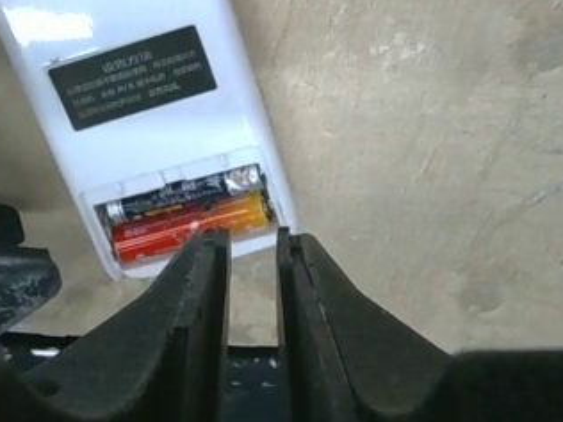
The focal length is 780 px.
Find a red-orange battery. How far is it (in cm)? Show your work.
Position in the image: (146, 239)
Edges: (115, 246), (266, 206)
Span in pixels = √((266 - 115)² + (246 - 206)²) = 156 px
True span ≈ 4.2 cm
Depth = focal length · true span / span in pixels = 780 · 4.2 / 156 = 21.0 cm
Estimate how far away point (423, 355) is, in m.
0.087
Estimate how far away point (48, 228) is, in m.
0.221
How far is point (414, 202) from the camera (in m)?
0.220
